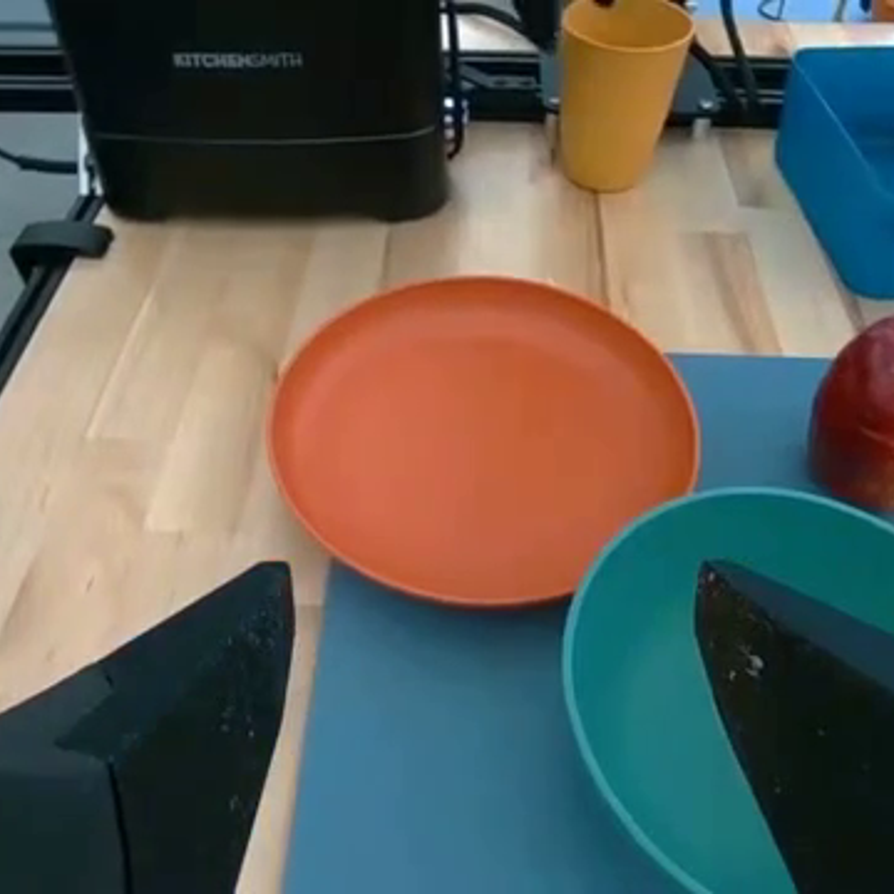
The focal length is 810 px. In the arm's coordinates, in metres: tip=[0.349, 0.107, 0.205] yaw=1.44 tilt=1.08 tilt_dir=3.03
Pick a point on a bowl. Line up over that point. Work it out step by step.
Bowl: pixel (659, 671)
Where the gripper would land: below the picture
Error right in the picture ≈ 0.074 m
Error up in the picture ≈ 0.083 m
Picture right, in the arm's axes = (cos(yaw), sin(yaw)) = (cos(1.44), sin(1.44)) = (0.130, 0.991)
Picture up, in the arm's axes = (-sin(yaw), cos(yaw)) = (-0.991, 0.130)
Move = error right × picture right + error up × picture up = 0.074 × (0.130, 0.991) + 0.083 × (-0.991, 0.130) = (-0.073, 0.084) m
Target = tip + move = (0.349, 0.107) + (-0.073, 0.084) = (0.276, 0.191) m
Distance to move = √((-0.073)² + 0.084²) = 0.111 m
Lined up to begin with (within 0.02 m)? 0.111 ≥ 0.02, so no
